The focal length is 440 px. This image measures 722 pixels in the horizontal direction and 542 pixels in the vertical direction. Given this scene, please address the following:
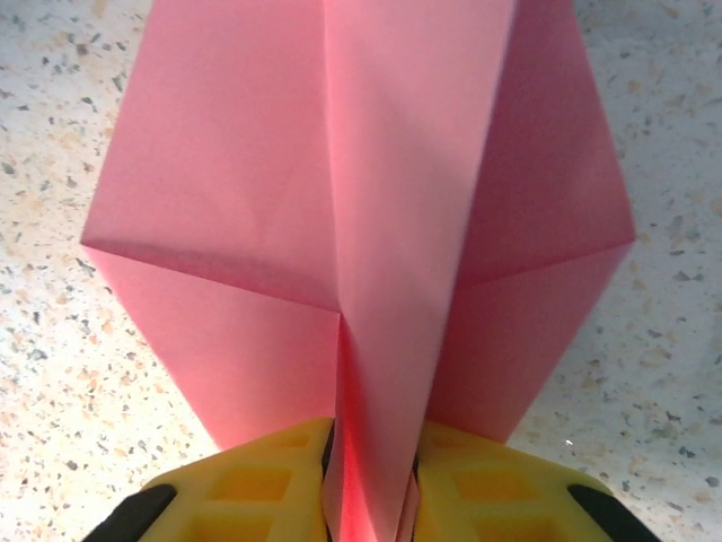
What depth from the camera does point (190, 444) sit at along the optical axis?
123 mm

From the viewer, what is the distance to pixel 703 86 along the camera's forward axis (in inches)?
3.02

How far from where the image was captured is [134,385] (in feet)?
0.41

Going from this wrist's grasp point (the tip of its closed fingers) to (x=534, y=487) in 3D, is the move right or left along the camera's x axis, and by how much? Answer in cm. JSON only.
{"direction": "right", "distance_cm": 2.3}

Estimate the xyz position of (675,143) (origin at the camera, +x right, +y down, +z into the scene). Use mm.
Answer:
(57, -24, 80)

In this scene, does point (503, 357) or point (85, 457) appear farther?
point (85, 457)

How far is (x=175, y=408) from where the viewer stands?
122mm

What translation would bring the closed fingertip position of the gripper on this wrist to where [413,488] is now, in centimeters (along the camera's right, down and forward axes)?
(0.7, 0.1, -2.0)

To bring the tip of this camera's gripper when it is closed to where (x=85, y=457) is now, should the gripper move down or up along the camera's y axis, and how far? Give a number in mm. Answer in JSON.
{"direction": "down", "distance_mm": 22}

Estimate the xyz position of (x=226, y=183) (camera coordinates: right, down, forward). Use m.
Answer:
(-0.031, -0.021, 0.100)

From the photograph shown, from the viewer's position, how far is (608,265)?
8.7 centimetres

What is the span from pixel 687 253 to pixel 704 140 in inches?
0.81

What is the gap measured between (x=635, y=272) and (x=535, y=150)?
31mm

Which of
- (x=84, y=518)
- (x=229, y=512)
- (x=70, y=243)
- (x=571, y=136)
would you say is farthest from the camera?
(x=84, y=518)

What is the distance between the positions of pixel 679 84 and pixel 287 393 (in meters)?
0.10

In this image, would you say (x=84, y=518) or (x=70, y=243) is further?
(x=84, y=518)

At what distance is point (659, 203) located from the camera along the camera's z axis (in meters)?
0.08

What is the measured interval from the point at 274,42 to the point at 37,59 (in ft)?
0.22

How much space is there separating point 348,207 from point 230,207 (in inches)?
1.12

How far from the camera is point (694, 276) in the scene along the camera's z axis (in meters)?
0.08

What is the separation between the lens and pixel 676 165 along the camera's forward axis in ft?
0.26

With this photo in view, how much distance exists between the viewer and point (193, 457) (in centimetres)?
12.4

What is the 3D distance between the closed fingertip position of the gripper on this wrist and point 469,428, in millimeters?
23

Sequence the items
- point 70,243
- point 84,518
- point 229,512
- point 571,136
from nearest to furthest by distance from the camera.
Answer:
point 229,512
point 571,136
point 70,243
point 84,518

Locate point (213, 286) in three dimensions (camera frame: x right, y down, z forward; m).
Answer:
(-0.036, 0.003, 0.105)

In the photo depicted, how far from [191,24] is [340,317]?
0.07m
